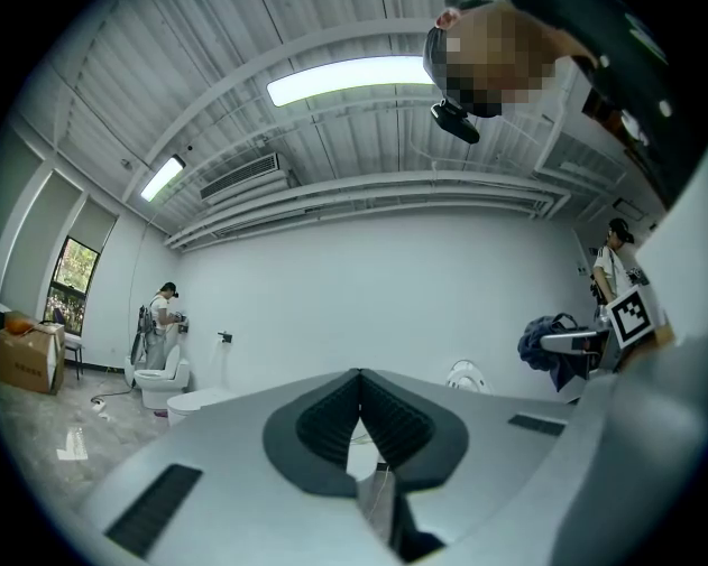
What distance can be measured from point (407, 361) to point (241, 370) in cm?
172.5

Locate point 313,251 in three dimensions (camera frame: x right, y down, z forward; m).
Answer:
(-0.449, -0.350, 1.842)

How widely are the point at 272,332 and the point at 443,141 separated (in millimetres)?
2544

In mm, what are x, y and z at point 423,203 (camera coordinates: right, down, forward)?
(703, -813, 1560)

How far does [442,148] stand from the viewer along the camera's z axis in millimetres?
1287

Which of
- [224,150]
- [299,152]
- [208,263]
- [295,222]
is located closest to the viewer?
[224,150]

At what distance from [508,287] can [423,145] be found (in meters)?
1.578

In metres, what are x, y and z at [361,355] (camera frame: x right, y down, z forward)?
(0.065, 0.619, 1.367)

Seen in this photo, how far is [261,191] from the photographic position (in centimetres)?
158.7

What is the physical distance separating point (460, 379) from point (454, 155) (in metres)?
2.053

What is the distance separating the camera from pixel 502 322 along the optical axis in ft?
3.880

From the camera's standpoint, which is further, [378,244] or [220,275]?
[220,275]

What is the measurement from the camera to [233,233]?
2.211m

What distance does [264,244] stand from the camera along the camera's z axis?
206.6 centimetres

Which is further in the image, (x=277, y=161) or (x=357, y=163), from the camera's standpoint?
(x=357, y=163)

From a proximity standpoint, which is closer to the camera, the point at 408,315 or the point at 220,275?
the point at 408,315

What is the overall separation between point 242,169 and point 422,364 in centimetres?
252.0

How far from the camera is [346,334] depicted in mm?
1457

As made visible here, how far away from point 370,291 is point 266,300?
115.1 cm

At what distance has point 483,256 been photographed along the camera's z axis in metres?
1.418

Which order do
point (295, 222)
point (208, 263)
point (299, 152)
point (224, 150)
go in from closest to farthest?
1. point (224, 150)
2. point (299, 152)
3. point (295, 222)
4. point (208, 263)

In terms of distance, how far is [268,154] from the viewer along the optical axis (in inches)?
56.04

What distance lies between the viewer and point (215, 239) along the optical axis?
2.285m
